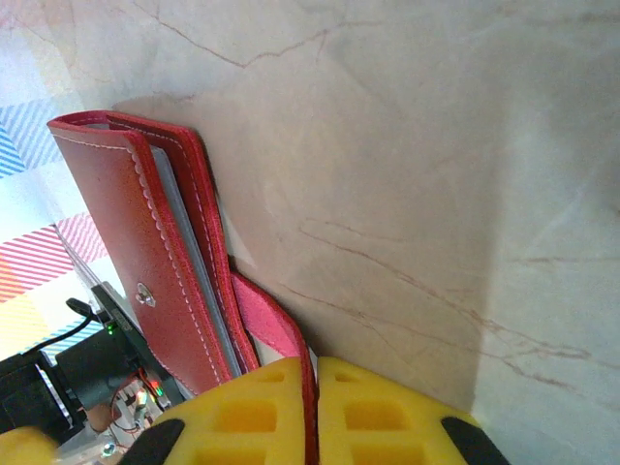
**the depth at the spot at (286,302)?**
95 mm

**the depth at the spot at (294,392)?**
71 mm

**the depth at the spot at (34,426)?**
304 mm

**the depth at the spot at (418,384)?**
69 mm

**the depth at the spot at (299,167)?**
67 mm

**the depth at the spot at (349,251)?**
67 mm

